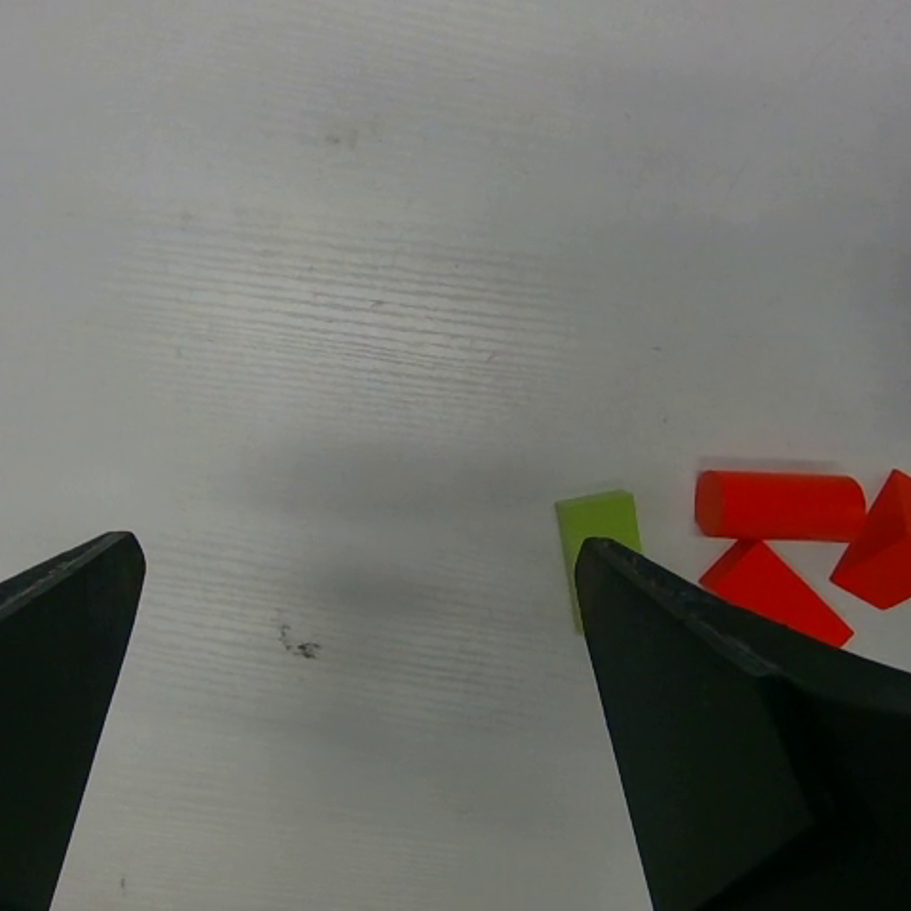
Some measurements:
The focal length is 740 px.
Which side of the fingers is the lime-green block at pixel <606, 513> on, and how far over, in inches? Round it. right by 3 inches
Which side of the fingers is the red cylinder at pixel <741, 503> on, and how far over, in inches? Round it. right by 5 inches
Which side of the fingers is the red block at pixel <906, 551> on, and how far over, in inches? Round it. right by 7 inches
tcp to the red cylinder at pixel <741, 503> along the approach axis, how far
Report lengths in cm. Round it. ~7 centimetres
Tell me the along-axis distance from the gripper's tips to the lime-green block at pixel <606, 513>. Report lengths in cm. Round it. ~7 centimetres
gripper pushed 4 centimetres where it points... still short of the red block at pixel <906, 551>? yes
